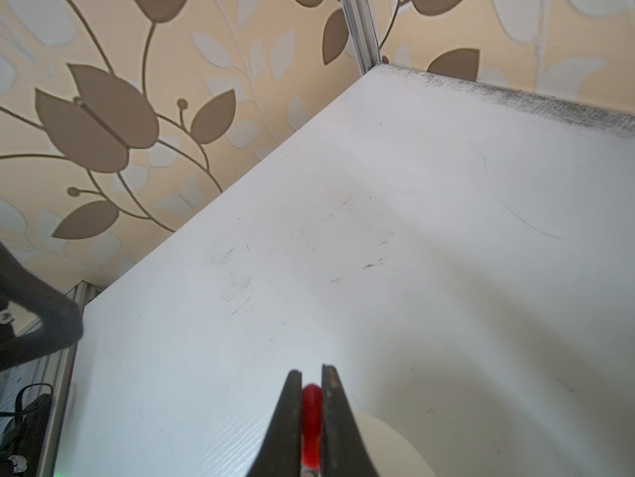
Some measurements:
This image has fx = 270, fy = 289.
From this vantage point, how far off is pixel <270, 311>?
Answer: Approximately 0.306 m
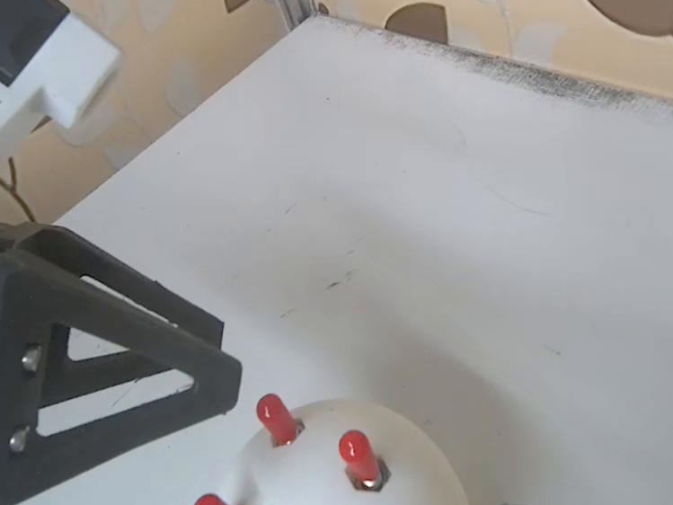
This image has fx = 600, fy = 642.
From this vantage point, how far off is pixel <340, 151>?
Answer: Approximately 0.556 m
